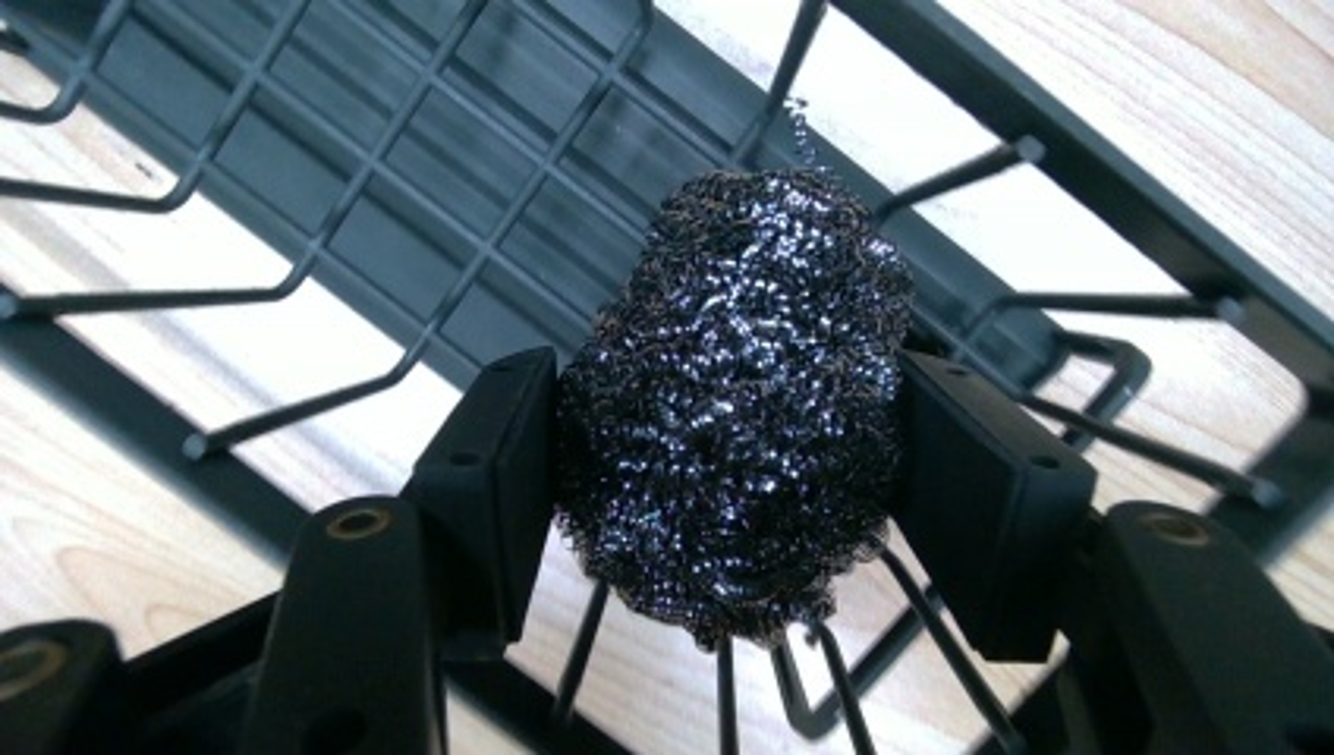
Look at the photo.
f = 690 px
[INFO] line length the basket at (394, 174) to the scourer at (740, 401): 11.0 cm.
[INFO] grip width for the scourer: 4.2 cm.
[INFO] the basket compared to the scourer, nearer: The scourer.
